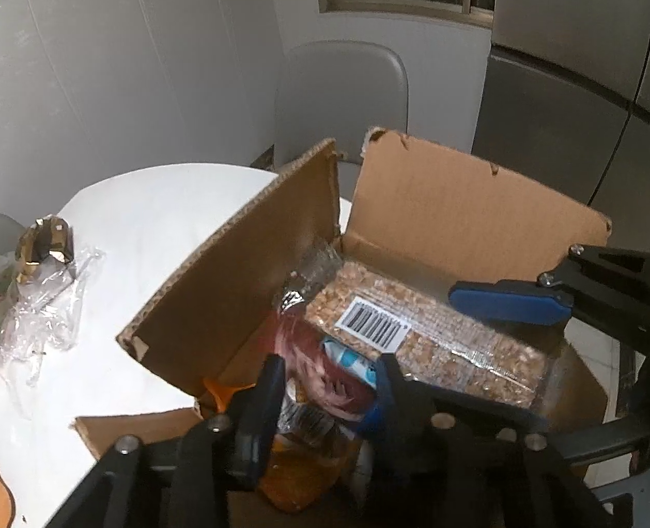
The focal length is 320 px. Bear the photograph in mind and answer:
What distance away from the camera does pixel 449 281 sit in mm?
175

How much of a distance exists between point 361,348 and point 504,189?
11.1 cm

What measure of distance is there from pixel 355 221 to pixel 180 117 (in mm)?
1291

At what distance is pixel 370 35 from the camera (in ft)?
4.26

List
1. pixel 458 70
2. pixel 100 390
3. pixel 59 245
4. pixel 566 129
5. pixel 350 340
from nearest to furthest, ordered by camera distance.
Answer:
pixel 350 340 < pixel 100 390 < pixel 59 245 < pixel 566 129 < pixel 458 70

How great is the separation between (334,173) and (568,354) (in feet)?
0.54

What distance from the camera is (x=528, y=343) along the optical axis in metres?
0.15

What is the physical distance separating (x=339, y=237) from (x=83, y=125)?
1.10 meters

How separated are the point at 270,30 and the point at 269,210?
177.4 cm

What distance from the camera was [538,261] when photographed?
0.14 meters

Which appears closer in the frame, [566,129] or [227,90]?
[566,129]

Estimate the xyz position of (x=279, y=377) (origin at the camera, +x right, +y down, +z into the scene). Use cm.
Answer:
(-1.6, 4.0, 10.7)

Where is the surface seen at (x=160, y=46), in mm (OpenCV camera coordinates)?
(-634, -851, 887)

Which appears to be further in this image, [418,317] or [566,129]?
[566,129]

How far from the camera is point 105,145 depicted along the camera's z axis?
87.7cm

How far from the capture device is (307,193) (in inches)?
5.80

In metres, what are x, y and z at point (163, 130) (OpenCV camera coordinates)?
(-0.658, -0.552, 1.091)

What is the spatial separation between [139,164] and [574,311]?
4.365 ft

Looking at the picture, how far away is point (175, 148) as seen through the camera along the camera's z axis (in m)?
1.19

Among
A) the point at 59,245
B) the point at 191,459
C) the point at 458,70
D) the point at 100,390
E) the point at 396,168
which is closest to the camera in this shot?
the point at 191,459

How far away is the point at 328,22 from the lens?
131.0 centimetres

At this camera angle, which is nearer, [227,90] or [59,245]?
[59,245]

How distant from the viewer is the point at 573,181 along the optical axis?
695 millimetres
